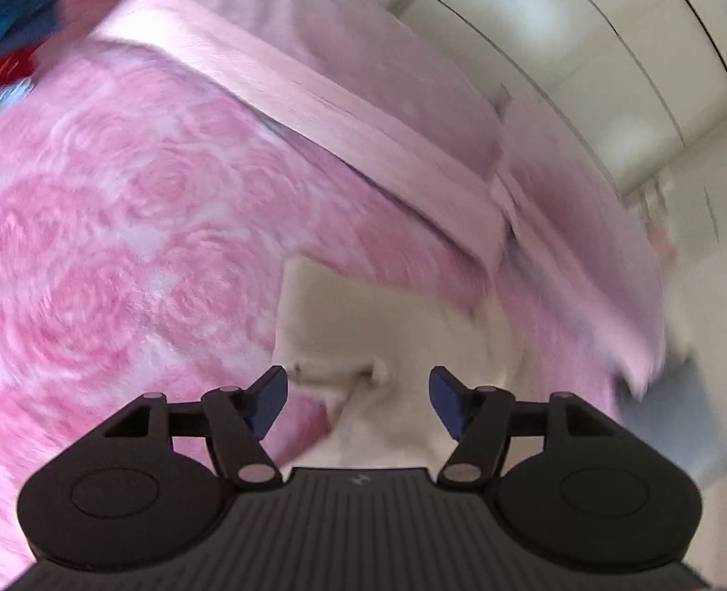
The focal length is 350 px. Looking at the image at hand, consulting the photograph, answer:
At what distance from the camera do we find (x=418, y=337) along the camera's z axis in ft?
1.417

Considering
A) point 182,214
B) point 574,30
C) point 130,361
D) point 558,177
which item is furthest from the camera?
point 574,30

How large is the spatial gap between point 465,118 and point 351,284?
1.109 feet

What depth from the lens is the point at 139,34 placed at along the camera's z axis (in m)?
0.303

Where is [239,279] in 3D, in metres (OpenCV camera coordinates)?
(-0.121, -0.016, 0.327)

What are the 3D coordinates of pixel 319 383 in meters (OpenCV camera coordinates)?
(-0.042, 0.085, 0.328)

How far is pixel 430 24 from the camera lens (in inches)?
56.70

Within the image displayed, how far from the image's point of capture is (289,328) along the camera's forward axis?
0.336 metres

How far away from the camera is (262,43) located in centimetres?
35.6

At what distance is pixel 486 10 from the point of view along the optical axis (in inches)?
50.97

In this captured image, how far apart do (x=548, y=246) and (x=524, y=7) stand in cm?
164.2

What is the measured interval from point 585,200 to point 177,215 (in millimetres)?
693

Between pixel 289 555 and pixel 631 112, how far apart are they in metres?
2.344

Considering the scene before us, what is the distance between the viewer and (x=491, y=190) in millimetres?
487

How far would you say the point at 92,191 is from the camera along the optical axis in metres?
0.261

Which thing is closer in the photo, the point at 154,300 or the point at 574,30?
the point at 154,300

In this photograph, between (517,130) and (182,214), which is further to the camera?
(517,130)

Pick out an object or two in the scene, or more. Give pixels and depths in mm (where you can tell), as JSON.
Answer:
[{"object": "cream garment", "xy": [391, 326]}, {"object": "pale pink pillow", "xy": [320, 105], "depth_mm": 398}]
